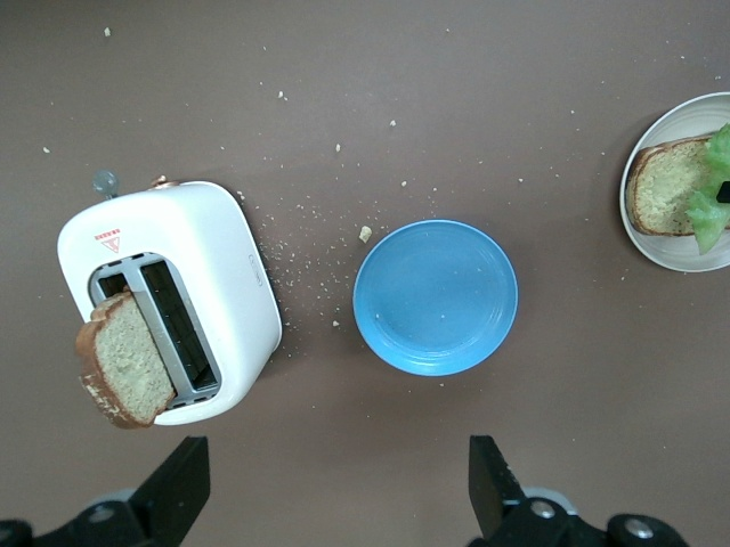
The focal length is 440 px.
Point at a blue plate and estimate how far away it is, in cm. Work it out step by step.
Position in the image: (435, 302)
Endpoints: (354, 298), (517, 298)
Size in the image = 517 - 354 = 163 px
Real size ≈ 19.6 cm
Depth = focal length × real size / size in the image = 440 × 19.6 / 163 = 52.9 cm
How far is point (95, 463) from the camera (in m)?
0.628
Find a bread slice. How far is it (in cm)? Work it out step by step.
Position in the image: (126, 378)
Endpoints: (94, 310), (146, 426)
Size in the image = √((146 - 94)² + (426 - 310)²) = 127 px
Real size ≈ 10.6 cm
Depth = focal length × real size / size in the image = 440 × 10.6 / 127 = 36.7 cm
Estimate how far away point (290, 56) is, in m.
0.487
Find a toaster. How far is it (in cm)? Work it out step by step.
Position in the image: (173, 244)
Endpoints: (133, 194), (222, 412)
Size in the image = √((222 - 133)² + (412 - 194)²) = 235 px
Real size ≈ 21.5 cm
Depth = focal length × real size / size in the image = 440 × 21.5 / 235 = 40.3 cm
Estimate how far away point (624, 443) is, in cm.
60.5
